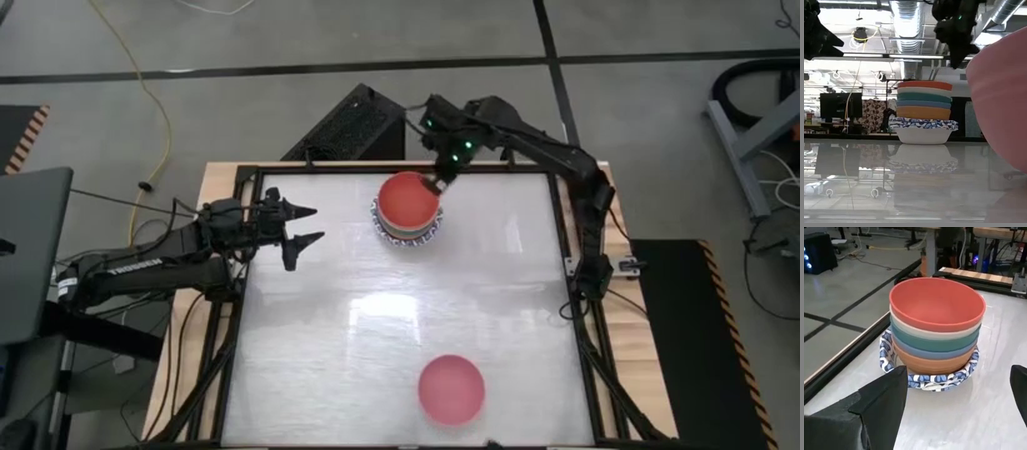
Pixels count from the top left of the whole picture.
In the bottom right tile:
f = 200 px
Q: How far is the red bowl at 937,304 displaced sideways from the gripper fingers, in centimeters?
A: It's 1.7 cm left.
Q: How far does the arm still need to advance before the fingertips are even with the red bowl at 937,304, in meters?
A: Estimated 0.278 m.
